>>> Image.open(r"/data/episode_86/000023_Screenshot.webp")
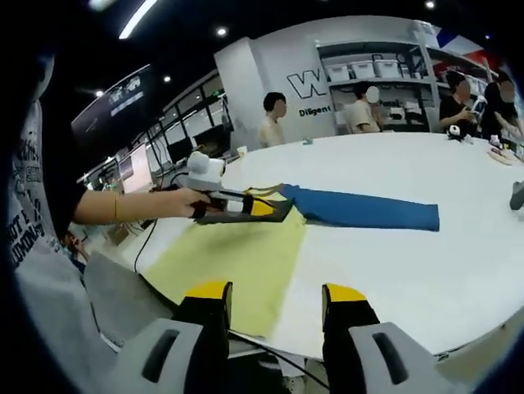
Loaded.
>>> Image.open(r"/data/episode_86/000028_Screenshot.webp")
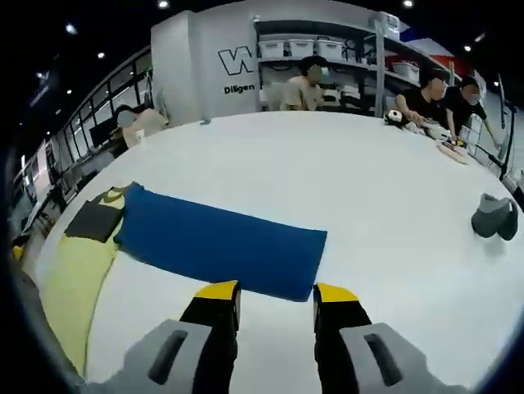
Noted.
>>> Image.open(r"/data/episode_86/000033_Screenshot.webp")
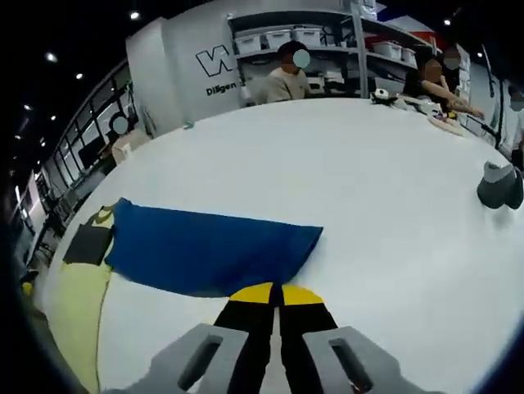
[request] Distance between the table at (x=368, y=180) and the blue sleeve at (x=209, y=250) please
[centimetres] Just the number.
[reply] 23
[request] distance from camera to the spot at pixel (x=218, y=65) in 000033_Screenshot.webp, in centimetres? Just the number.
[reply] 182
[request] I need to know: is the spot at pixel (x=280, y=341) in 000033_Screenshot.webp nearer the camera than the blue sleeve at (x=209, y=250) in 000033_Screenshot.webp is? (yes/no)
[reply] Yes
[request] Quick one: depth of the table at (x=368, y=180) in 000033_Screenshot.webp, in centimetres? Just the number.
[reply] 22
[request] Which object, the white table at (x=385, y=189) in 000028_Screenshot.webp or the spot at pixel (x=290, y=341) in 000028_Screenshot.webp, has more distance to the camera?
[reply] white table at (x=385, y=189) in 000028_Screenshot.webp
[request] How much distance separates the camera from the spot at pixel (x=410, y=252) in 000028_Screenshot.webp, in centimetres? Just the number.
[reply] 16
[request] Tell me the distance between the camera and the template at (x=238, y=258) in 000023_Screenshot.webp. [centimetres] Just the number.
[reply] 33
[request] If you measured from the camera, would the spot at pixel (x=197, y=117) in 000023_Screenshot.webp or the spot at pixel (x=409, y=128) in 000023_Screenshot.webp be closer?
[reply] spot at pixel (x=409, y=128) in 000023_Screenshot.webp
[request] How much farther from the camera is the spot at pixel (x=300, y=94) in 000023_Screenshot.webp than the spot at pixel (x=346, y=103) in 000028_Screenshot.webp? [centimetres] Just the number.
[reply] 67
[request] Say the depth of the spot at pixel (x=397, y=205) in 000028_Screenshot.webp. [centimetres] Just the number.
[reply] 23
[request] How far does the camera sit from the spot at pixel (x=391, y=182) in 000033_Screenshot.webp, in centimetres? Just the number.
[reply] 21
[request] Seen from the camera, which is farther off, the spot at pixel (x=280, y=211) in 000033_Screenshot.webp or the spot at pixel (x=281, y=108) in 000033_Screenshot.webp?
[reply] spot at pixel (x=281, y=108) in 000033_Screenshot.webp
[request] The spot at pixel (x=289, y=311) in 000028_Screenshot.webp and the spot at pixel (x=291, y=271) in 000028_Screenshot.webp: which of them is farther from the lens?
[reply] spot at pixel (x=291, y=271) in 000028_Screenshot.webp
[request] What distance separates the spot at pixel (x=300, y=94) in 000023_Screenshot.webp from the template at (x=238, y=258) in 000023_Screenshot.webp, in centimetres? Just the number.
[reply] 286
